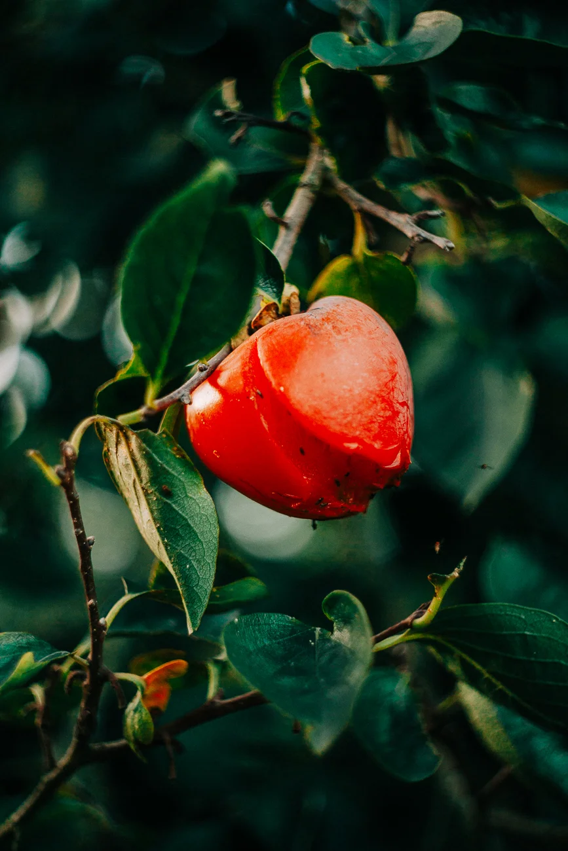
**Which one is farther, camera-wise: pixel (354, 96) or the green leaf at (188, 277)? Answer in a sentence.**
Between the green leaf at (188, 277) and pixel (354, 96), the one that lies farther from the camera is pixel (354, 96).

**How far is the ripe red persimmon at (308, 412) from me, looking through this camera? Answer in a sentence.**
Judging by eye, the ripe red persimmon at (308, 412) is 208 mm from the camera.

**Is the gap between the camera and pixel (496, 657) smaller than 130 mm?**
No

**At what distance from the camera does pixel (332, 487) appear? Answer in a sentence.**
Pixel (332, 487) lies at roughly 224 mm from the camera.

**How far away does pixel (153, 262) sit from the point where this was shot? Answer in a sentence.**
Seen from the camera, pixel (153, 262) lies at a depth of 190 mm.

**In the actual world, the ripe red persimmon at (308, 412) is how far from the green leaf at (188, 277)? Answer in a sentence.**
The estimated distance from the green leaf at (188, 277) to the ripe red persimmon at (308, 412) is 46 mm.

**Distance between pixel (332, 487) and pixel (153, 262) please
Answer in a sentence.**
The 3D distance between pixel (332, 487) and pixel (153, 262) comes to 79 mm.

